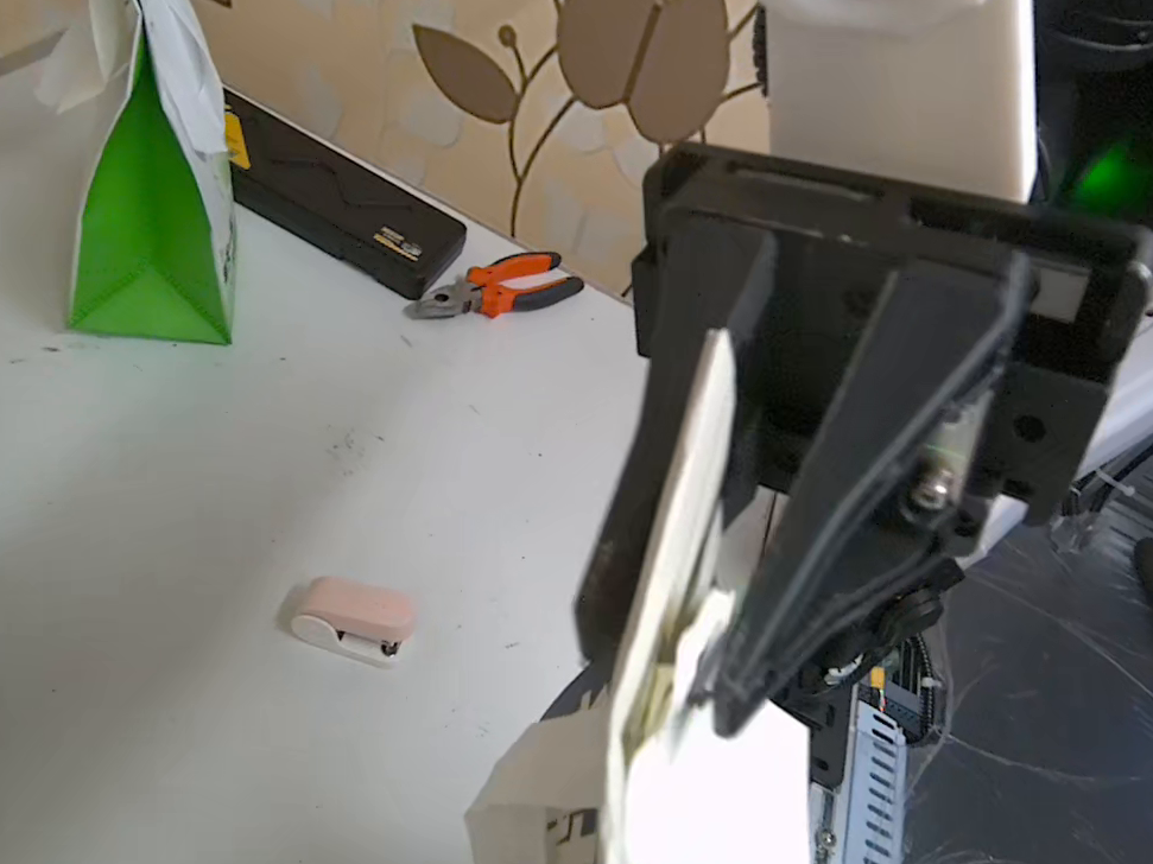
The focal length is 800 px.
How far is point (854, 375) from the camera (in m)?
0.142
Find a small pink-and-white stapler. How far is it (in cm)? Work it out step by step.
Pixel: (353, 620)
Edge pixels: (287, 596), (410, 637)
Size in pixels = sqrt((410 - 287)**2 + (637 - 596)**2) = 130 px
Actual size ~ 7.4 cm
Distance = focal length * actual size / size in pixels = 800 * 7.4 / 130 = 45.5 cm
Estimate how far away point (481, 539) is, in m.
0.526
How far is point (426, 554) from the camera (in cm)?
50.6
